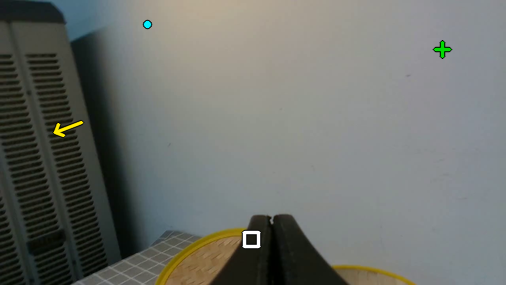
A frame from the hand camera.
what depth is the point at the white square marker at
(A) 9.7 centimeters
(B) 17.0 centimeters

(A)

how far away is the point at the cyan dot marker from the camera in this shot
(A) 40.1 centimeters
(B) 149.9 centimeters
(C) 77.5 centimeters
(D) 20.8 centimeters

(C)

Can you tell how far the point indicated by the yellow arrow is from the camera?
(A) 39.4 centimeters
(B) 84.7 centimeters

(B)

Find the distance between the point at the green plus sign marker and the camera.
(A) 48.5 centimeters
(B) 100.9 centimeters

(A)

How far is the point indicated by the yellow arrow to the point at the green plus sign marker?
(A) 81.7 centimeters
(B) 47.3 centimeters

(A)

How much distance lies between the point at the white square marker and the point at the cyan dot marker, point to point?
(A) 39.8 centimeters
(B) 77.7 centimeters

(B)

